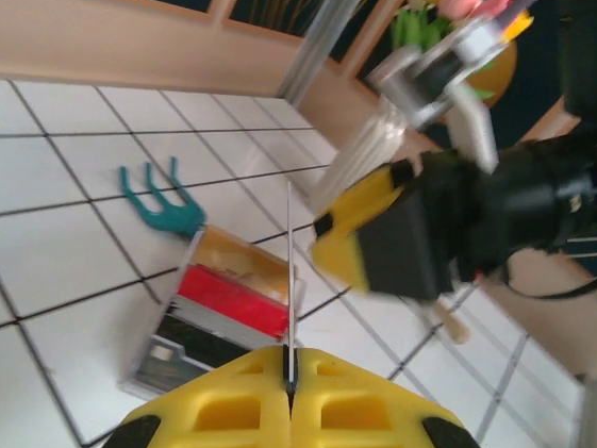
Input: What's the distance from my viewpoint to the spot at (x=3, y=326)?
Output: 27.7 centimetres.
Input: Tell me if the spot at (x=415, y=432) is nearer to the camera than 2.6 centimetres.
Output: No.
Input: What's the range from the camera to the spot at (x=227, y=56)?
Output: 71.1 centimetres.
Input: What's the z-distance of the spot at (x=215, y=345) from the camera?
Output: 29.0 centimetres.
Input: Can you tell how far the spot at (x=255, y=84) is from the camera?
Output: 81.5 centimetres.
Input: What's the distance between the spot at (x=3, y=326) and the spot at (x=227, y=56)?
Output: 56.6 centimetres.
